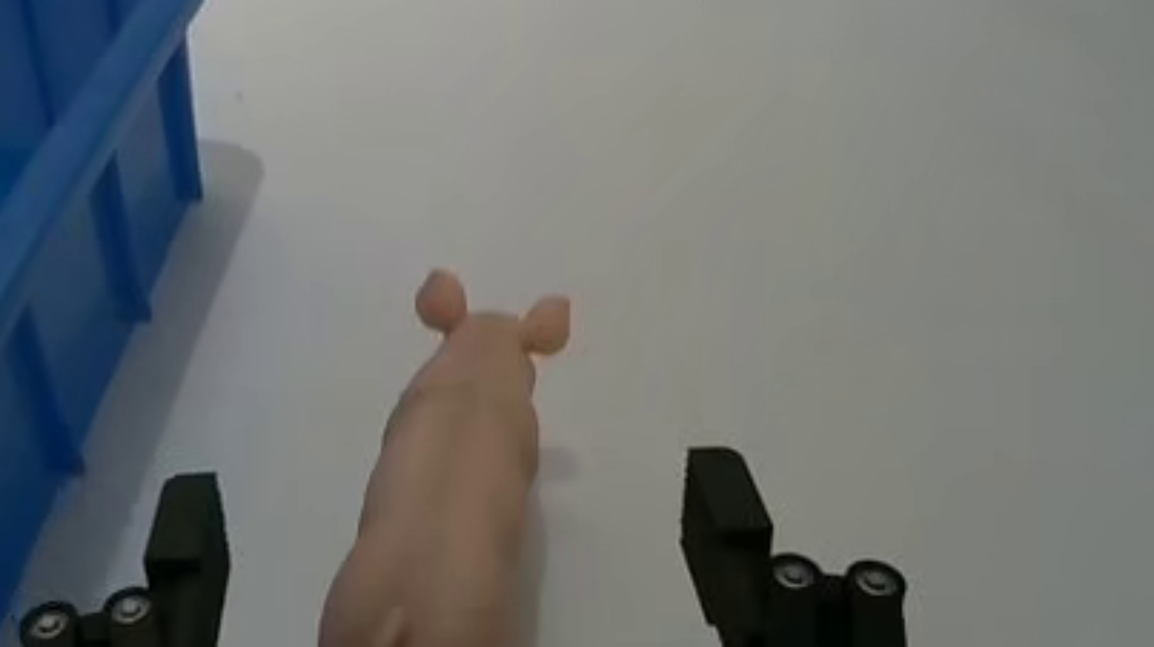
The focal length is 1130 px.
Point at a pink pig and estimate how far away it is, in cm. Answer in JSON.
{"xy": [442, 468], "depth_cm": 18.5}
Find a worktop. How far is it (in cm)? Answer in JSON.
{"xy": [997, 176], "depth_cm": 33.2}
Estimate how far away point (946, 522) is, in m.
0.241
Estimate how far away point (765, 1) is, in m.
0.401
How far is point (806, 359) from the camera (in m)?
0.278
